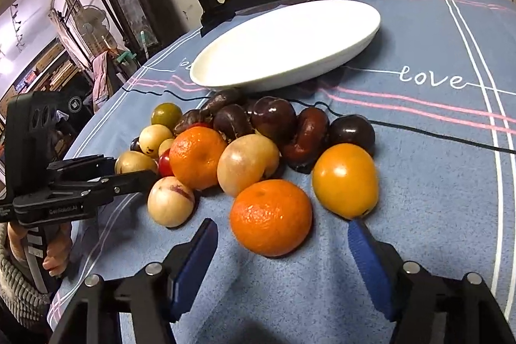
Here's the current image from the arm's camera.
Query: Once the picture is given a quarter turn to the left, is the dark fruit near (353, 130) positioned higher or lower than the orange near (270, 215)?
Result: Higher
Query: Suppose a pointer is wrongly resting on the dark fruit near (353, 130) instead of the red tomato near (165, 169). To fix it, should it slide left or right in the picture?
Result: Left
